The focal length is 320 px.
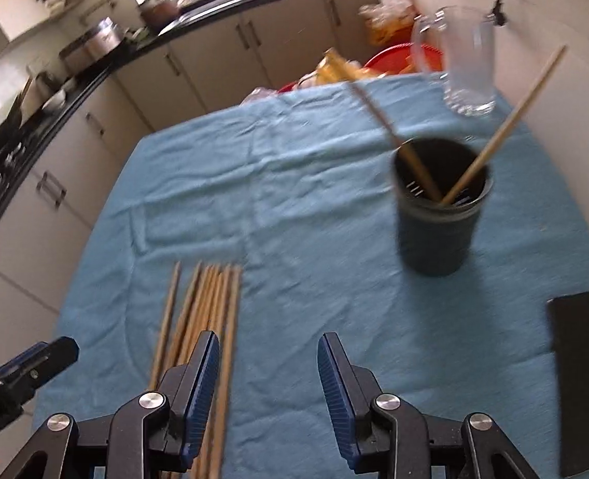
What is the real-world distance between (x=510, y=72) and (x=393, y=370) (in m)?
0.660

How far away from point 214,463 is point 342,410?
21.6cm

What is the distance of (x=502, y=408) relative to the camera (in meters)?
0.187

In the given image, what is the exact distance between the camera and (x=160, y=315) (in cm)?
32.6

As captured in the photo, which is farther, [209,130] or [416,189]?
[209,130]

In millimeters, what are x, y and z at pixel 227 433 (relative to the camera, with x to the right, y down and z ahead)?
(-55, 167, 233)

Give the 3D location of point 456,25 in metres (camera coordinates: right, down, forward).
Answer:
(0.213, -0.274, 0.300)

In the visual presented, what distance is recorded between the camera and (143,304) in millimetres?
342

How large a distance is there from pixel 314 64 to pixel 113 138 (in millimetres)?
1015

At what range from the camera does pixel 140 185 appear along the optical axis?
497 mm

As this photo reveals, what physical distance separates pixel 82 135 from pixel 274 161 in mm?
1151

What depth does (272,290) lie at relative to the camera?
1.019 ft

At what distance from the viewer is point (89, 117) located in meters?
1.131

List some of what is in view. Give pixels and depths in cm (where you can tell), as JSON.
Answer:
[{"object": "dark cylindrical holder", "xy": [438, 210], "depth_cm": 20.5}, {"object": "clear glass mug", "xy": [461, 59]}, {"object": "black phone", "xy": [586, 381]}]

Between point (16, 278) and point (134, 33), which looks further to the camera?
point (134, 33)

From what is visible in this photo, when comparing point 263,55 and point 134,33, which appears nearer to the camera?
point 263,55

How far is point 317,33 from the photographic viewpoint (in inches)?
47.15

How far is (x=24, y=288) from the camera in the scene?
757 millimetres
